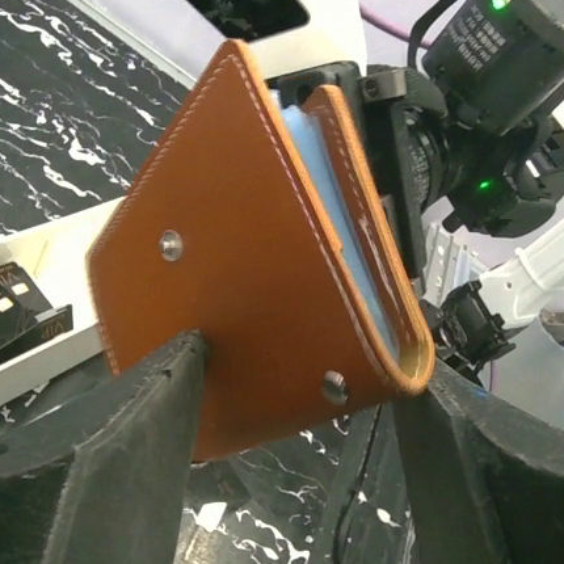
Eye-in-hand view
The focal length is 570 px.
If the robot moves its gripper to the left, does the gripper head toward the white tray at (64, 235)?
yep

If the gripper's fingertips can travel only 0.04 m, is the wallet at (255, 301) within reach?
yep

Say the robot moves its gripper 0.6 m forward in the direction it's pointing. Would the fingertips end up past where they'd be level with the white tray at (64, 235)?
yep

